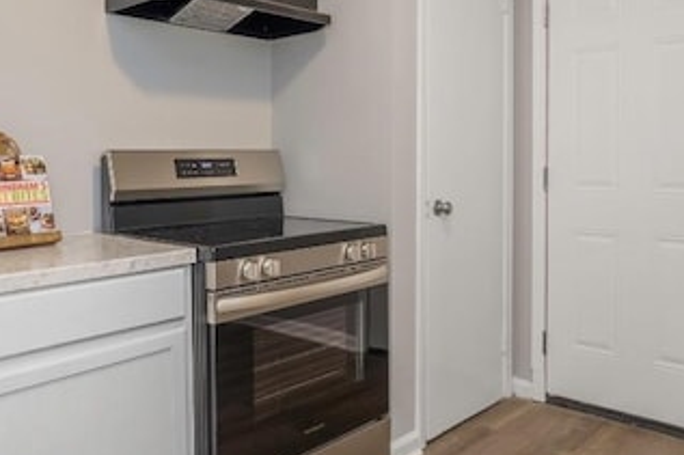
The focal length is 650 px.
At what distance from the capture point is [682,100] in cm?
258

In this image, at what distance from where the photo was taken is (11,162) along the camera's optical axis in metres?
2.06

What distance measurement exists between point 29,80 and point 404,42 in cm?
132

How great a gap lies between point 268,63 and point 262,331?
1309 millimetres

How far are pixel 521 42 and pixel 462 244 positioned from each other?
1045 mm

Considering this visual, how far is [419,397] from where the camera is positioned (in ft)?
8.85

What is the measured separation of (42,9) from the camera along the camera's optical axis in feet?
7.07

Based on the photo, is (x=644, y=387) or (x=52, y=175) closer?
(x=52, y=175)

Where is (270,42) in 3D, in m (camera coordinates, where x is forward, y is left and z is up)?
(2.81, 0.31, 0.82)

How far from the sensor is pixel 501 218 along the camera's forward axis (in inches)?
122

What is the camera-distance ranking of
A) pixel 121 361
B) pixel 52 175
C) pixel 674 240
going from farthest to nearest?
pixel 674 240 → pixel 52 175 → pixel 121 361

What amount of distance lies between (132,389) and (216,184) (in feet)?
3.12

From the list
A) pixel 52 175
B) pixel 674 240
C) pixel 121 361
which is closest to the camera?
pixel 121 361

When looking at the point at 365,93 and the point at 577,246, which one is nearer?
the point at 365,93

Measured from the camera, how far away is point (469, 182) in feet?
9.41

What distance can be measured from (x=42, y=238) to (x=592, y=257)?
7.32ft

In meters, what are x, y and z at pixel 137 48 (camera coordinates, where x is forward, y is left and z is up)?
(2.40, 0.75, 0.67)

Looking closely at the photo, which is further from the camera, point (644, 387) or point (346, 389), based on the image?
point (644, 387)

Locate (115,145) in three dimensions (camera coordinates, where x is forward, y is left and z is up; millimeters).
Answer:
(2377, 808, 304)

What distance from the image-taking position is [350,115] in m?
2.56

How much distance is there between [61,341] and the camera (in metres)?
1.69

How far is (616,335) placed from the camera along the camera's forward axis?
2.90m

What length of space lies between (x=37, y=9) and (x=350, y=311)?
4.80 feet
